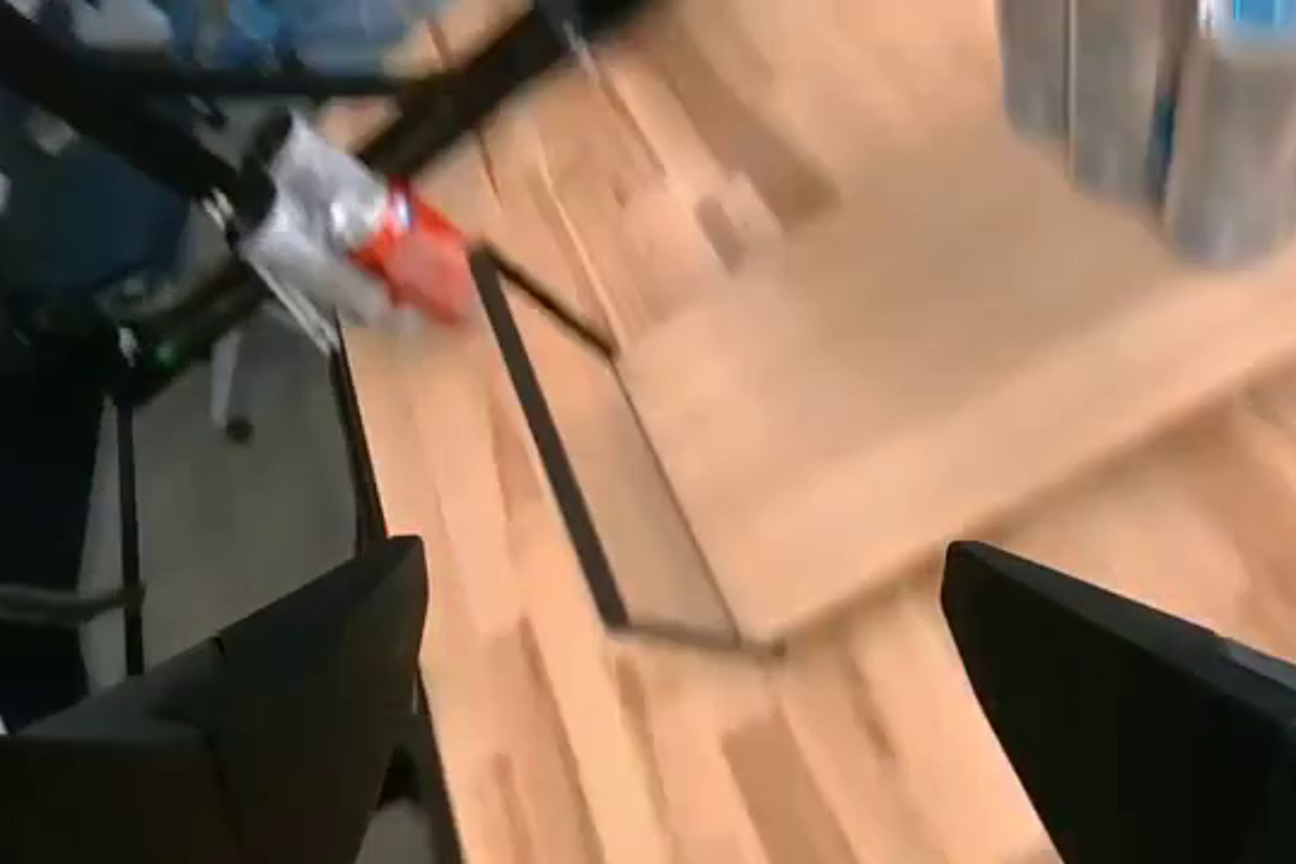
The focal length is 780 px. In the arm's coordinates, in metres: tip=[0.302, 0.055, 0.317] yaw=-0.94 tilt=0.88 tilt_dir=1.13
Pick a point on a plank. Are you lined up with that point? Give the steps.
Plank: pixel (932, 363)
Going straight down, the gripper lands at: (997, 697)
Offset right in the picture ≈ 0.000 m
Offset up in the picture ≈ 0.157 m
Picture right, in the arm's axes = (cos(yaw), sin(yaw)) = (cos(-0.94), sin(-0.94)) = (0.590, -0.808)
Picture up, in the arm's axes = (-sin(yaw), cos(yaw)) = (0.808, 0.590)
Move = offset right · picture right + offset up · picture up = 0.000 · (0.590, -0.808) + 0.157 · (0.808, 0.590) = (0.127, 0.093) m
Target = tip + move = (0.302, 0.055) + (0.127, 0.093) = (0.429, 0.148) m
Distance to move = √(0.127² + 0.093²) = 0.157 m
Lined up (within 0.02 m)? 0.157 ≥ 0.02, so no
